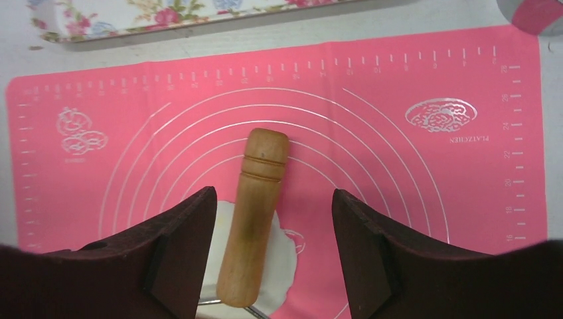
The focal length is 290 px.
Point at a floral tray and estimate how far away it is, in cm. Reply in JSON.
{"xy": [71, 20], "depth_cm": 22.3}
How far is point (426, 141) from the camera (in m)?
0.199
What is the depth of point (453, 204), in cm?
19.8
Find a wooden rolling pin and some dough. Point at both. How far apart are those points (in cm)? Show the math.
Wooden rolling pin: at (239, 282), depth: about 18.2 cm
Dough: at (280, 265), depth: about 21.0 cm
Gap across the image: about 2.6 cm
Depth gap = 21.0 - 18.2 = 2.8 cm
Distance = sqrt(gap across the image^2 + depth gap^2) = sqrt(2.6^2 + 2.8^2) = 3.8 cm
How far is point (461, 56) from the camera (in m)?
0.195
